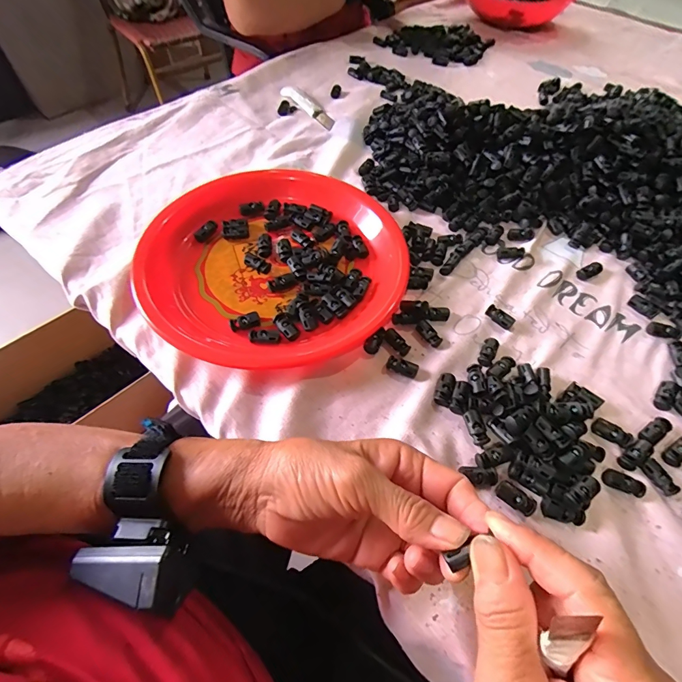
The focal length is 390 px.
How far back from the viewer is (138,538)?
0.735ft

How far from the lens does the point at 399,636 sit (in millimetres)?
255

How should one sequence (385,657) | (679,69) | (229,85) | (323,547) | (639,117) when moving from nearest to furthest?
(323,547) < (385,657) < (639,117) < (229,85) < (679,69)

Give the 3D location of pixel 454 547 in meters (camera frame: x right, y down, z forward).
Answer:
(0.054, 0.098, 0.187)

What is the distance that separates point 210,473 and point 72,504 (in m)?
0.083

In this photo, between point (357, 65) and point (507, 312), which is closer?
point (507, 312)

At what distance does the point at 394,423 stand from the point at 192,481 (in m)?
0.158

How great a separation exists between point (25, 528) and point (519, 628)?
0.275 meters

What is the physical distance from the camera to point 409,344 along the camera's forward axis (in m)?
0.362

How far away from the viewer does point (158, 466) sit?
0.228 metres

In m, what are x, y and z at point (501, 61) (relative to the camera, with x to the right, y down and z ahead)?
(0.275, -0.480, 0.673)

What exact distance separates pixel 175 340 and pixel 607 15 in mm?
1071

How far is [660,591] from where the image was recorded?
0.262 meters

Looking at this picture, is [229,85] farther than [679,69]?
No

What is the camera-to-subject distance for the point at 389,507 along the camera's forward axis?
0.199 meters

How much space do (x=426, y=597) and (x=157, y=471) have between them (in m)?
0.189

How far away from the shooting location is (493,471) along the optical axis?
293mm

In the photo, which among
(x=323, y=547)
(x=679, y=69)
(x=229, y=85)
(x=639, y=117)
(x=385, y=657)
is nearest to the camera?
(x=323, y=547)

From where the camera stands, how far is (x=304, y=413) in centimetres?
31.4

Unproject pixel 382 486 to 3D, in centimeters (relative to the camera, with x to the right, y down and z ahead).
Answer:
(2.1, 7.5, 20.2)

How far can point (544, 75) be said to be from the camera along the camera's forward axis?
0.640 metres

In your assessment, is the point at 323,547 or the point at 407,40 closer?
the point at 323,547

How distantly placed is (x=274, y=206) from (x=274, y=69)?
32.4 centimetres
